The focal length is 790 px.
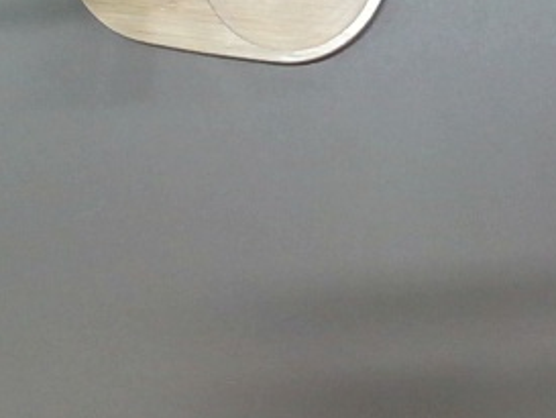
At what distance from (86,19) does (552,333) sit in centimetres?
38.7

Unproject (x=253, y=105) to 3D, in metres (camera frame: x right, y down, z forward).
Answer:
(-0.015, -0.071, 0.548)

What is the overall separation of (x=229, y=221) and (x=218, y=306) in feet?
0.203

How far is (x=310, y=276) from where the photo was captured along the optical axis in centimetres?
55.4

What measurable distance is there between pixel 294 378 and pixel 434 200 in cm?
16.2

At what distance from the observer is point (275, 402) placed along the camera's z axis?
571 millimetres

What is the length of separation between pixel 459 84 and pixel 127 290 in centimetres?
27.5

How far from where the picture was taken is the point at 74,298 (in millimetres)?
593

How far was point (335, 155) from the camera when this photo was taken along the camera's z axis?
0.541m

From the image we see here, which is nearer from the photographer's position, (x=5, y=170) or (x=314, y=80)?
(x=314, y=80)

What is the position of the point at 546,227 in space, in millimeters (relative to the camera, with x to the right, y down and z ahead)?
(182, 12, 515)

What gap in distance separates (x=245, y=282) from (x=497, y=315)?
17.8 cm

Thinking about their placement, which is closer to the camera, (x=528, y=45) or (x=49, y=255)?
(x=528, y=45)

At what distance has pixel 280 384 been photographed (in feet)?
1.865

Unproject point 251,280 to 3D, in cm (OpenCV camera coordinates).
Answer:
(-1.7, 5.0, 56.4)

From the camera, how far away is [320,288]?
55.4cm

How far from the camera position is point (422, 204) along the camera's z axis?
532mm

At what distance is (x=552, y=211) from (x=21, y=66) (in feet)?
1.248

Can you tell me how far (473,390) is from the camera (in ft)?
1.769

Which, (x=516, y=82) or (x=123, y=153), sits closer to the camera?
(x=516, y=82)

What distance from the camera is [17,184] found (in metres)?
0.591

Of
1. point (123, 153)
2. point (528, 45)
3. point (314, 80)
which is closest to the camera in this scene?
point (528, 45)

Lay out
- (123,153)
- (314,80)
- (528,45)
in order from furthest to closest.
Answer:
1. (123,153)
2. (314,80)
3. (528,45)
